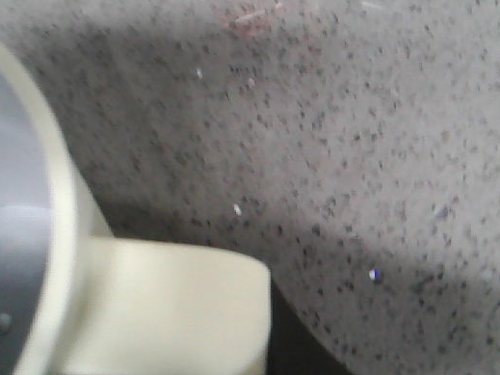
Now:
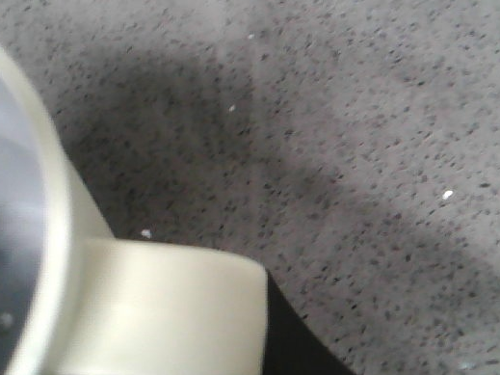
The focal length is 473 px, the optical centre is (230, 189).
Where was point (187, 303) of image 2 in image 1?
moved
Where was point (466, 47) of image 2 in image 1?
out of view
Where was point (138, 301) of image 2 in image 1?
moved
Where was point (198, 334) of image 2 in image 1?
moved
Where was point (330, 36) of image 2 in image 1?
out of view
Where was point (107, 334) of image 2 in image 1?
moved
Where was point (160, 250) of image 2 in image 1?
moved
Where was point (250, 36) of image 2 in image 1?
out of view
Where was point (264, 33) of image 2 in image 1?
out of view
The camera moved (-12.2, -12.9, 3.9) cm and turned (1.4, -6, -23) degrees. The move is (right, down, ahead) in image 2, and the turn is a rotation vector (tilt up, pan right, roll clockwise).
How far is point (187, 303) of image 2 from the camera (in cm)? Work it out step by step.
Match in image 1: it moved, so can't triangulate
Depth by eye ≈ 7.4 cm
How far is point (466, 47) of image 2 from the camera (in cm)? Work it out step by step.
Match in image 1: out of view, so can't triangulate
Depth by eye ≈ 20.8 cm
